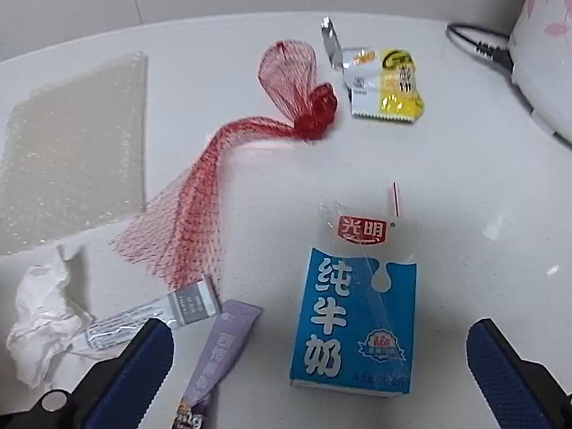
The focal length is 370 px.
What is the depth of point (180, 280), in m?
0.239
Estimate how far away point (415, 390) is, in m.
0.216
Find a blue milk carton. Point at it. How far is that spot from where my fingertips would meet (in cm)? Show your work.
Where the fingertips would meet: at (326, 324), depth: about 12.9 cm
Blue milk carton: at (356, 323), depth: about 19.7 cm
Ahead = object depth - fingertip depth = 19.7 - 12.9 = 6.8 cm
Right of the fingertips: about 1.7 cm
Down from the fingertips: about 1.9 cm
Distance = sqrt(ahead^2 + right^2 + down^2) = sqrt(6.8^2 + 1.7^2 + 1.9^2) = 7.3 cm
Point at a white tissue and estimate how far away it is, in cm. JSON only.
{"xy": [47, 323], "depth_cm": 21.3}
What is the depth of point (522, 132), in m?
0.335
